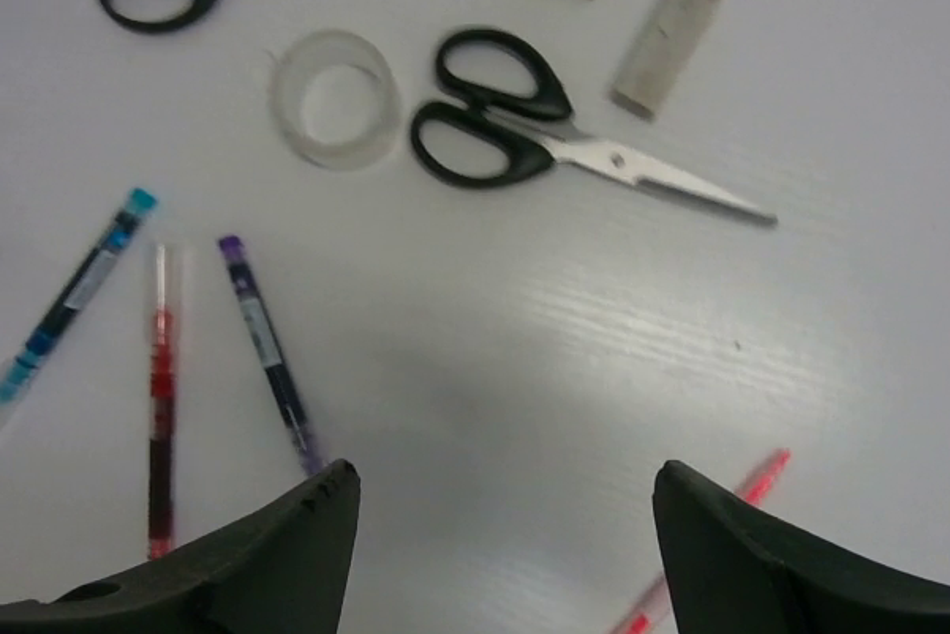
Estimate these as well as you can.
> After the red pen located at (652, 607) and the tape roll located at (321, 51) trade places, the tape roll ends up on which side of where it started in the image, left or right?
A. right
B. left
A.
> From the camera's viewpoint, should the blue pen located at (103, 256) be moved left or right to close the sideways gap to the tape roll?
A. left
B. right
B.
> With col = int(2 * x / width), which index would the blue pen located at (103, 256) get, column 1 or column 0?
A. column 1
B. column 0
B.
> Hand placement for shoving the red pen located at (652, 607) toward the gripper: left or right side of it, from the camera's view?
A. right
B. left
A.
